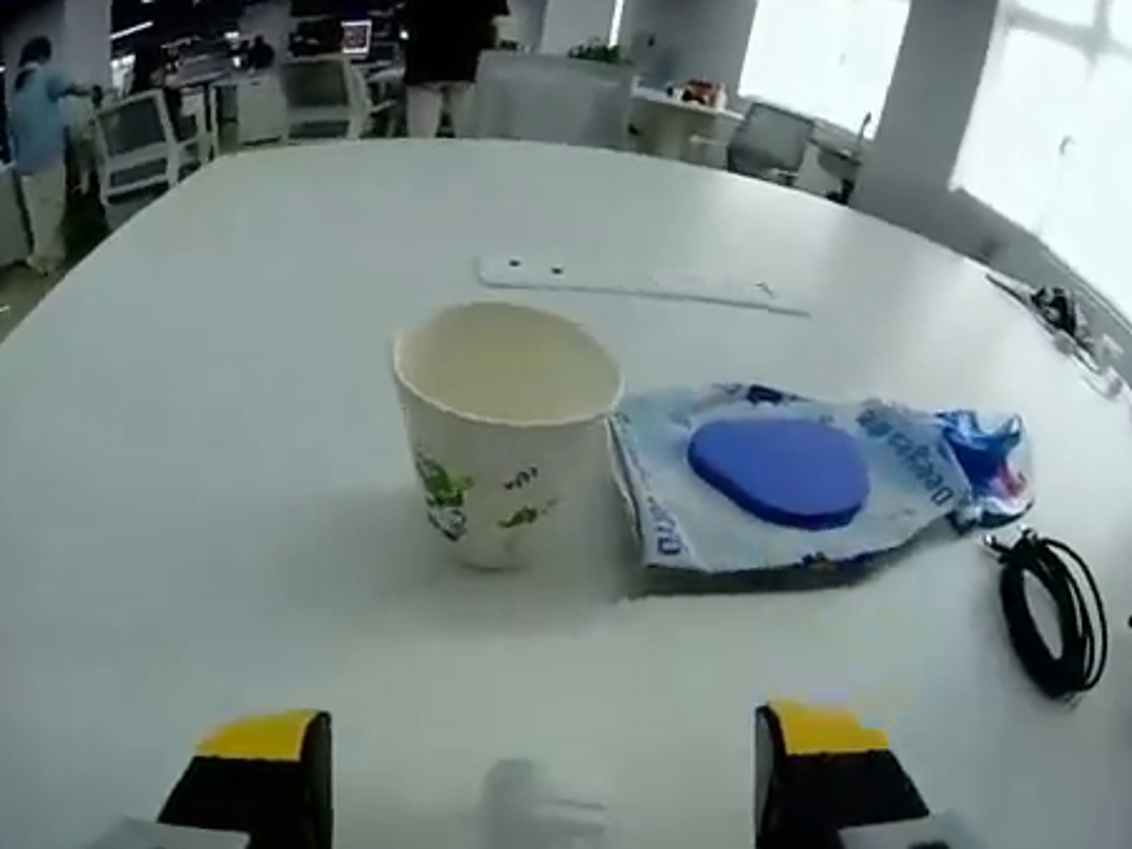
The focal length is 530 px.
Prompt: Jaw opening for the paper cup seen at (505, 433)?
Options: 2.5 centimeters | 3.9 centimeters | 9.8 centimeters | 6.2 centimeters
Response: 6.2 centimeters

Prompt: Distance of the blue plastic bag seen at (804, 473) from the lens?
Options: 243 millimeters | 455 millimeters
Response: 243 millimeters

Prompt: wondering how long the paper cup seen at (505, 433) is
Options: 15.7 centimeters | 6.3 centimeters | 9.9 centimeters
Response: 9.9 centimeters

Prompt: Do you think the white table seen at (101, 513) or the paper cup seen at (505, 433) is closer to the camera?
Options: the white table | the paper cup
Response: the paper cup

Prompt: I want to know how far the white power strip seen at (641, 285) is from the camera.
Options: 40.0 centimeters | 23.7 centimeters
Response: 40.0 centimeters

